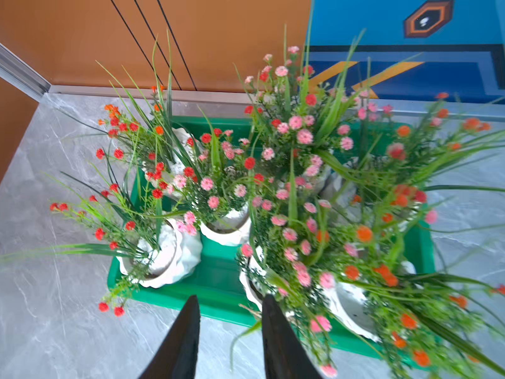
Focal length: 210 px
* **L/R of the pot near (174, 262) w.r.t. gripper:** left
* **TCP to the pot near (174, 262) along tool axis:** 5.1 in
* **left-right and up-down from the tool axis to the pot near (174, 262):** 2.8 in left / 4.2 in down
